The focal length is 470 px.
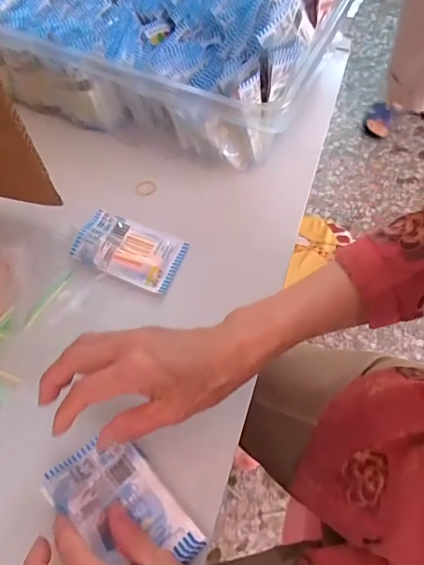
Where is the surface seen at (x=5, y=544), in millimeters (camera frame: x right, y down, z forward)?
(-165, 208, 386)

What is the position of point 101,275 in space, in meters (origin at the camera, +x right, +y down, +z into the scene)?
(-0.107, -0.008, 0.454)

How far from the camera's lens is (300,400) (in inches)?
21.00

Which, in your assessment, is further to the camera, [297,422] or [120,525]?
[297,422]

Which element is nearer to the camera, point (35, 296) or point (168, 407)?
point (168, 407)

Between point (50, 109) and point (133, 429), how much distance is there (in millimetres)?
412

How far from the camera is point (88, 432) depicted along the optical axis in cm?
42.2

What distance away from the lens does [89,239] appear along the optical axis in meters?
0.47

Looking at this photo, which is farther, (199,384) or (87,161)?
(87,161)

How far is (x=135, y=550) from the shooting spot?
0.32 meters

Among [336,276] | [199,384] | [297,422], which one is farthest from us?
[297,422]

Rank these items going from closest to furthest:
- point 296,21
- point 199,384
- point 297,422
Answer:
1. point 199,384
2. point 296,21
3. point 297,422

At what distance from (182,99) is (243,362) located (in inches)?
9.44

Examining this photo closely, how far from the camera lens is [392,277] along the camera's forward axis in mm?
352

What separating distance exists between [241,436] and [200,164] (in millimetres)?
326

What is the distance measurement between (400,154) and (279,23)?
1.19m

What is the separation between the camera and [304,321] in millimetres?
352

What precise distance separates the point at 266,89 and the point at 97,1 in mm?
231

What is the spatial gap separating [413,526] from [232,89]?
1.357 ft

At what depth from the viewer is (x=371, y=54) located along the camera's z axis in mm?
1840

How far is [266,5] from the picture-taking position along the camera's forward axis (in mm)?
463

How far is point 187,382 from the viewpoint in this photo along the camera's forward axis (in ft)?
1.06

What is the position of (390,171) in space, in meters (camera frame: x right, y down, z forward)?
(0.558, -0.349, 1.458)
